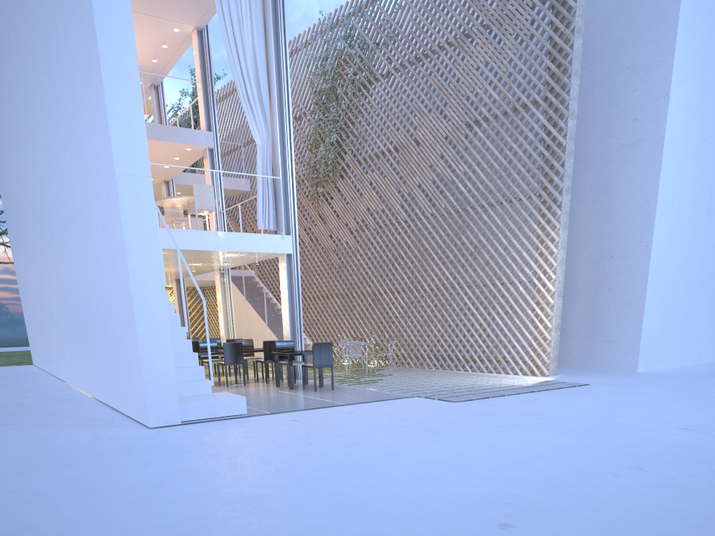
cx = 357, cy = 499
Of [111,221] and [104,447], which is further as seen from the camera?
[111,221]

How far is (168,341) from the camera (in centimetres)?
344

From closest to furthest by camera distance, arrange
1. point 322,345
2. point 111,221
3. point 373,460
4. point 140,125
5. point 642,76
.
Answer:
point 373,460 → point 140,125 → point 111,221 → point 322,345 → point 642,76

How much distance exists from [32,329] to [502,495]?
8832 mm

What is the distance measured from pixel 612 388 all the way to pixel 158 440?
3.65 meters

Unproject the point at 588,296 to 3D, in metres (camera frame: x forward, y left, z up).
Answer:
(6.28, -2.52, 2.21)

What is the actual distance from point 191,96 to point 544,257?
7888 mm

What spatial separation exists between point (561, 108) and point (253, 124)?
2.76 meters

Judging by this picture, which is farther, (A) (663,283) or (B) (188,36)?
(B) (188,36)

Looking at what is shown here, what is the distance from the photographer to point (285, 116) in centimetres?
533

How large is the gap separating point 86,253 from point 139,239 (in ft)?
4.00

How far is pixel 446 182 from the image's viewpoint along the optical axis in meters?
6.15

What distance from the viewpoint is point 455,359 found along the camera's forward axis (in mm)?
6560

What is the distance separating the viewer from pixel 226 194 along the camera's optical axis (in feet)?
30.4

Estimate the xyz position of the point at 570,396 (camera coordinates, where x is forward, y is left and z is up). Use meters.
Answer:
(4.37, -1.62, 0.78)

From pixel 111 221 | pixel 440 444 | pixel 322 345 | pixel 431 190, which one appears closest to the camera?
pixel 440 444

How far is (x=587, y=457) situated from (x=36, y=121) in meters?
5.34

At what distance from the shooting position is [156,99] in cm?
799

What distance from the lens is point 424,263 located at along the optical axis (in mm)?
6613

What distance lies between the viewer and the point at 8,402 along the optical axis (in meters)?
4.93

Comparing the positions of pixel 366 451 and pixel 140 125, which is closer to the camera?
pixel 366 451

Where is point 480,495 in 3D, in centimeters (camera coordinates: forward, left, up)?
(206, -44, 1)

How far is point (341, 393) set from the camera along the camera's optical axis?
4.85 meters
